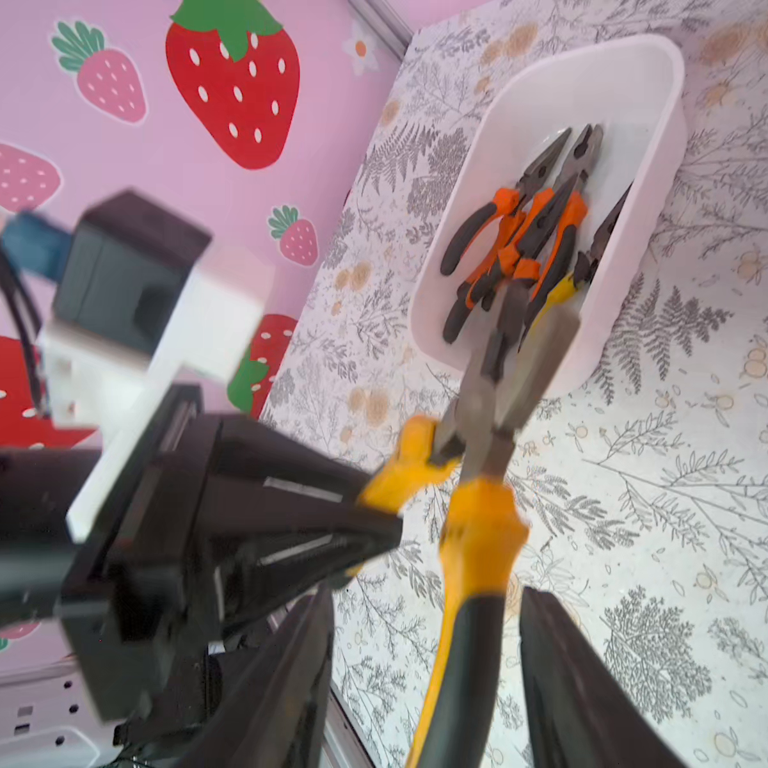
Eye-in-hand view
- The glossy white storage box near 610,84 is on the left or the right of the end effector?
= right
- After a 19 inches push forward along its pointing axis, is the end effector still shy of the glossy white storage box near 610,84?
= no
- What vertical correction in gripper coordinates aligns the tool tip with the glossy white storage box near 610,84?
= up: 5.1 inches
